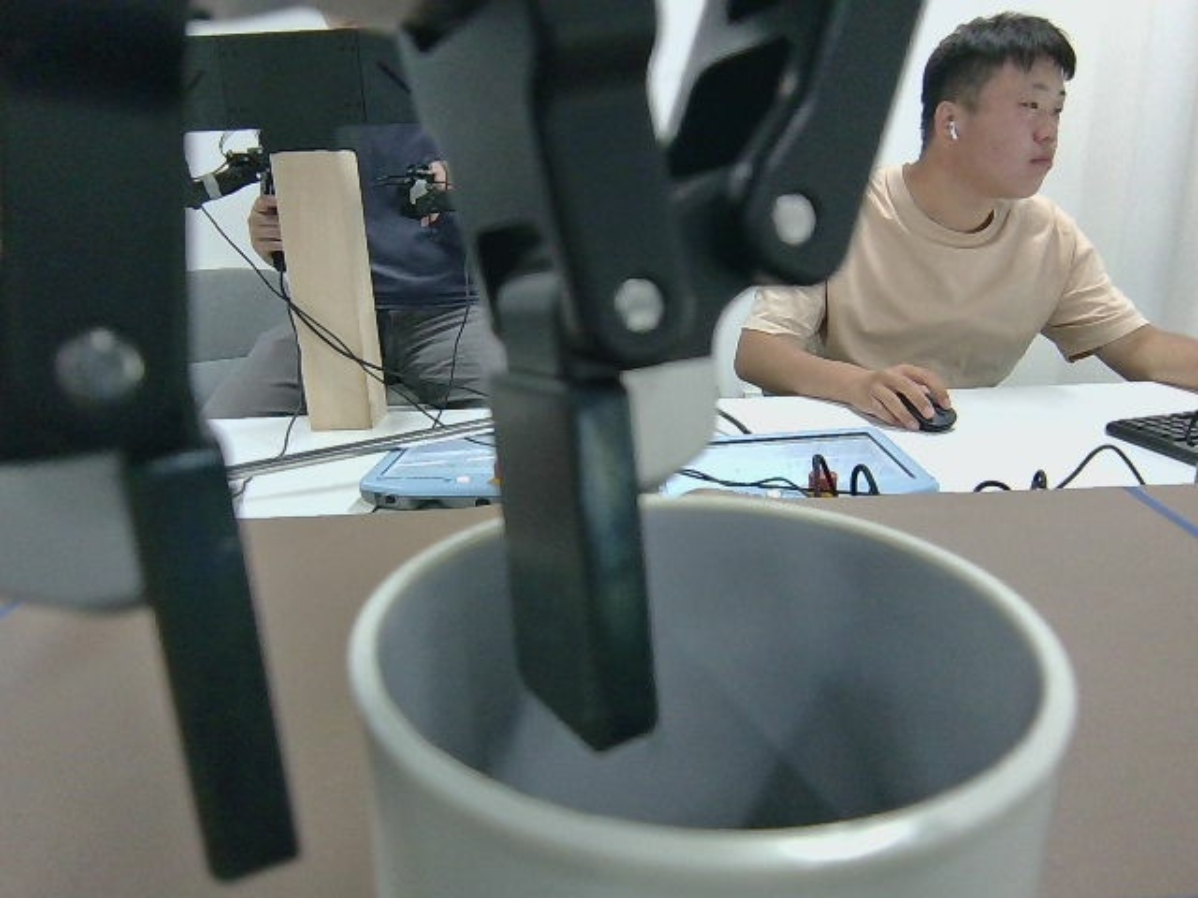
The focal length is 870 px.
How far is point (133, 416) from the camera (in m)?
0.070
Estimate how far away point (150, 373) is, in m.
0.069
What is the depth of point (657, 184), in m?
0.084
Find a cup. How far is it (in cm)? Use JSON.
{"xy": [858, 739], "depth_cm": 13.7}
